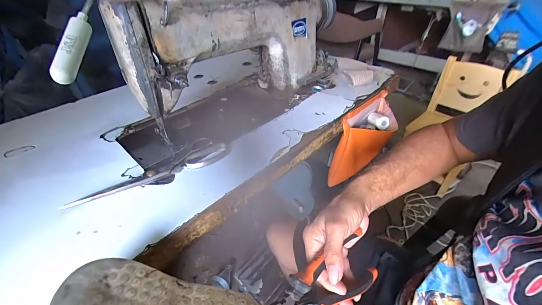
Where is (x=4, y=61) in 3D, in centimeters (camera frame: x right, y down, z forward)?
(-148.3, -50.6, 139.6)

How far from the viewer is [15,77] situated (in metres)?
1.422

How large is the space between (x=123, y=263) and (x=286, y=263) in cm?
47.8

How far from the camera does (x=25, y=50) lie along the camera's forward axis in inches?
57.22

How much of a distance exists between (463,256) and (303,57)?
1.561 ft

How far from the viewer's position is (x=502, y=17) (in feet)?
5.943

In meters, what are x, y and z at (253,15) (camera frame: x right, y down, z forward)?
(-0.031, -0.243, 0.443)

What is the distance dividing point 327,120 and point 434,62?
242.5cm

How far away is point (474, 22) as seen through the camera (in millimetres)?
1624

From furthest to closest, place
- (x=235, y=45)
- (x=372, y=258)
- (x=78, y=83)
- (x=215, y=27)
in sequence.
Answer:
1. (x=78, y=83)
2. (x=372, y=258)
3. (x=235, y=45)
4. (x=215, y=27)

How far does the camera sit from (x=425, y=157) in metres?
0.397

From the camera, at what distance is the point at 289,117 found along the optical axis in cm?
53.3

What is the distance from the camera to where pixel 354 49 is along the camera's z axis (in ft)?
6.112

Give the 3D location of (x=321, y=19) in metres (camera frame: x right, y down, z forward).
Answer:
(0.118, -0.312, 0.589)

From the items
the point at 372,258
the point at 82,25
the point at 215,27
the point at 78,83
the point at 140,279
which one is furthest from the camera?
the point at 78,83

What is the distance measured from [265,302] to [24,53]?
1880mm

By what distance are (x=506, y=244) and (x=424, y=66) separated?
257.0 cm

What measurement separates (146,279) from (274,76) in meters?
0.468

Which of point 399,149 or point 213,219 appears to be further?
point 399,149

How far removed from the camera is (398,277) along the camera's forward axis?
0.446 m

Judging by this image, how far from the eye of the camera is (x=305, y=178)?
584mm

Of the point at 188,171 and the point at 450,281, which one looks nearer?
the point at 450,281

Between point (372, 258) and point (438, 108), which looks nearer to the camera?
point (372, 258)
